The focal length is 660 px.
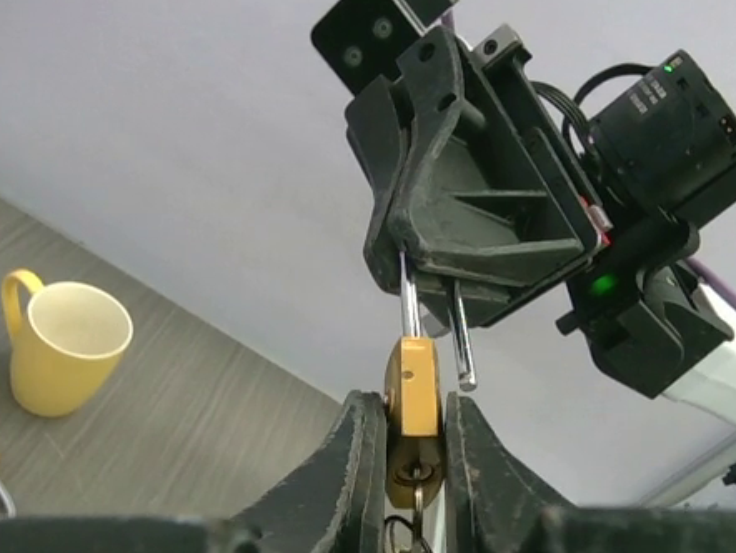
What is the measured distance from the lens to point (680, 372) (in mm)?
337

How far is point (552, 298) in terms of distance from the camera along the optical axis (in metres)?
0.75

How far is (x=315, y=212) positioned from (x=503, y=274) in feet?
1.80

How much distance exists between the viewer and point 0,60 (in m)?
0.74

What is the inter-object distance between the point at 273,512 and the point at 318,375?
75.8 cm

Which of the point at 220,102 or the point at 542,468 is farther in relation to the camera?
the point at 542,468

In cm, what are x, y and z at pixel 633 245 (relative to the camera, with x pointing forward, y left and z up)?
(30.6, -12.8, 1.5)

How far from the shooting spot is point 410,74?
244 mm

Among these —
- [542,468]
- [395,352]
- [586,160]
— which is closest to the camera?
[395,352]

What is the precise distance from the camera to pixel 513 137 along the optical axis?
0.745ft

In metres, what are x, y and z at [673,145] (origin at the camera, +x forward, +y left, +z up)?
(0.289, -0.139, 0.060)

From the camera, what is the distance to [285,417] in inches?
29.48

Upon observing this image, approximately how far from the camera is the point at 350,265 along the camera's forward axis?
2.530ft

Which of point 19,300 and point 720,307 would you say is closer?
point 720,307

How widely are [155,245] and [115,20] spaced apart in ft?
0.81

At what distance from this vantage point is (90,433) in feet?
1.99

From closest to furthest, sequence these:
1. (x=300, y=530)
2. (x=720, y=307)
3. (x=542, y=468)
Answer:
(x=300, y=530) < (x=720, y=307) < (x=542, y=468)

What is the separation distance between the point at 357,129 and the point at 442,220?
80 mm

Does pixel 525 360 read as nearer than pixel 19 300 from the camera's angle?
No

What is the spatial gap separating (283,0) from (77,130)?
0.28m

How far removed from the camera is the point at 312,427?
0.76 m

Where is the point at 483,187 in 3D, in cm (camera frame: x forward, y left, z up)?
(22.8, -4.1, 3.1)

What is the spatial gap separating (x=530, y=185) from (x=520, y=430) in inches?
27.45
